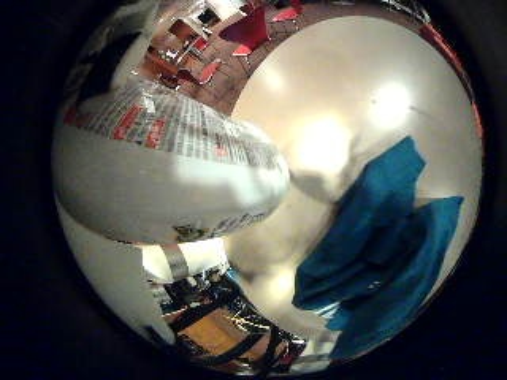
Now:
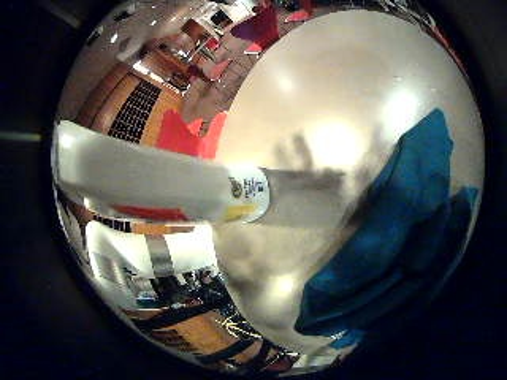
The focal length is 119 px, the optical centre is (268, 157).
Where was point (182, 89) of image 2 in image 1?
[171, 90]
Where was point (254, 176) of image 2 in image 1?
[255, 190]
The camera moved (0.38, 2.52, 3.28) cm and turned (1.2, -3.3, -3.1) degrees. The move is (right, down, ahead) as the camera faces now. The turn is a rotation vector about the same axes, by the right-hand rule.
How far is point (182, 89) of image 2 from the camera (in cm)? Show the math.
Match in image 1: (171, 90)
Lens distortion: too large to triangulate
Estimated depth ~ 319.1 cm
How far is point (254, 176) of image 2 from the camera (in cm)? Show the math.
Match in image 1: (255, 190)
Lens distortion: small
Corrected for the turn = (255, 190) rotated by (-1.2, 3.3, 3.1) degrees = (260, 192)
Shift in y = 192 - 176 = 16 px
Pixels from centre = 192 - 157 = 35 px
Depth = (focal length * move down - pixels from centre * move ahead) / shift = (119 * 2.52 - 35 * 3.28) / 16 = (299.88 - 114.8) / 16 = 185.08 / 16 = 11.6 cm
